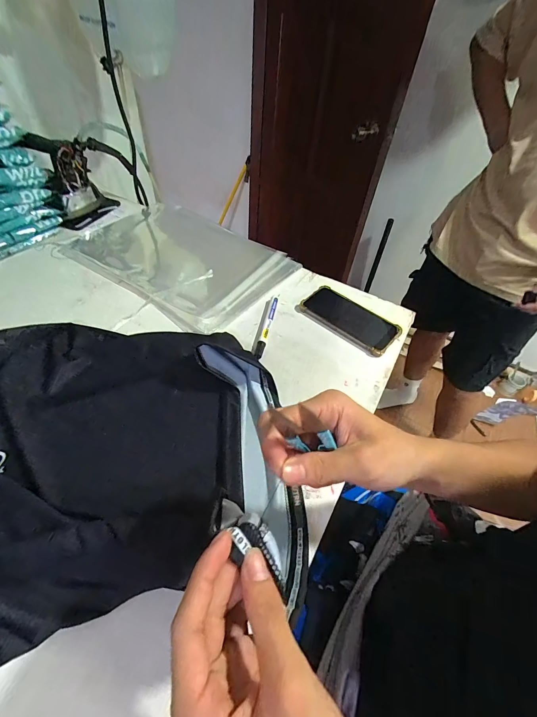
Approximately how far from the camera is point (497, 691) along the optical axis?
32.0cm

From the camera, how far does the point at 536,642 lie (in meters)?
0.34

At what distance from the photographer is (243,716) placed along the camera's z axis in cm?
13.9

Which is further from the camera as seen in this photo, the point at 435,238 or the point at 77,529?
the point at 435,238

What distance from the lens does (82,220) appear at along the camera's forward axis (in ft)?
2.25

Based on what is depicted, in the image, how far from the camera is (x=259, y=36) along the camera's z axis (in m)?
1.16

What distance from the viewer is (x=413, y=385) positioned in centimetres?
142.0

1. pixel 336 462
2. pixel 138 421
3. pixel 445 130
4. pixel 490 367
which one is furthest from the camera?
pixel 445 130

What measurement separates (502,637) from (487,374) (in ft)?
2.49

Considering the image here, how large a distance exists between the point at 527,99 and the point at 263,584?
3.972 ft

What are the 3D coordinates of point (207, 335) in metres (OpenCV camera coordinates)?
(-0.095, -0.035, 0.490)

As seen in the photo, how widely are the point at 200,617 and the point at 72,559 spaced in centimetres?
21.4

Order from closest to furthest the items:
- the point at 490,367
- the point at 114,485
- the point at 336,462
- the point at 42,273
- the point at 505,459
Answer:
the point at 336,462, the point at 505,459, the point at 114,485, the point at 42,273, the point at 490,367

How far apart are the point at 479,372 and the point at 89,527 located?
3.457 feet

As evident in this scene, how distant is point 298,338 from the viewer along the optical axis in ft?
1.71

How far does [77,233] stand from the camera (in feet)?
2.23

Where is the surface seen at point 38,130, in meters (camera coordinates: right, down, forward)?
(-0.515, -0.509, 0.710)

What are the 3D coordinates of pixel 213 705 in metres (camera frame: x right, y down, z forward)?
(-0.024, 0.150, 0.138)

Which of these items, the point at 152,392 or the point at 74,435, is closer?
the point at 74,435

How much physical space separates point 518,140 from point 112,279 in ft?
3.04

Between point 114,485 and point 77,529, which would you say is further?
point 114,485

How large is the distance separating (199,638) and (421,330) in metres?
1.23

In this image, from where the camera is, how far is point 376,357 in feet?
1.64
